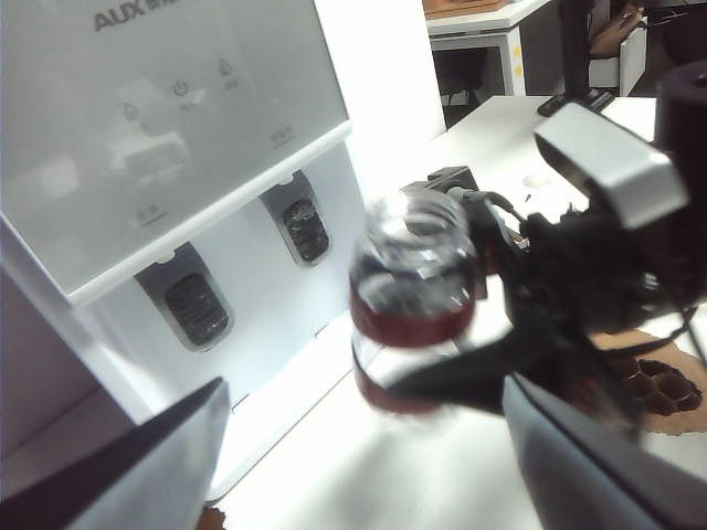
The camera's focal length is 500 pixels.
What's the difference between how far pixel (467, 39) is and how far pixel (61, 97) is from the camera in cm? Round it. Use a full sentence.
Subtracting the depth of pixel (61, 97) from that of pixel (467, 39) gives 101 cm.
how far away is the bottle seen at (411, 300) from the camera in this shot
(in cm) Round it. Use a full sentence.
Seen from the camera, the bottle seen at (411, 300) lies at a depth of 21 cm.
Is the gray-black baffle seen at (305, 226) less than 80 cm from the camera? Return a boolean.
True
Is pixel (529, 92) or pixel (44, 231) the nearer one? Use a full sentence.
For pixel (529, 92) versus pixel (44, 231), closer to the camera is pixel (44, 231).
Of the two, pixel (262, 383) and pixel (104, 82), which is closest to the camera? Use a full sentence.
Checking pixel (262, 383) against pixel (104, 82), the one with less depth is pixel (104, 82).
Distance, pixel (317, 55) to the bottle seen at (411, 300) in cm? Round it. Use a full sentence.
distance from pixel (317, 55) to the bottle seen at (411, 300) is roughly 22 cm
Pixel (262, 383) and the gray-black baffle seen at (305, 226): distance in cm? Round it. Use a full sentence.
The distance from pixel (262, 383) to the gray-black baffle seen at (305, 226) is 17 cm.
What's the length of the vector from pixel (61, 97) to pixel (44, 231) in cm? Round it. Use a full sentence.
Taking depth into account, pixel (61, 97) and pixel (44, 231) are 7 cm apart.
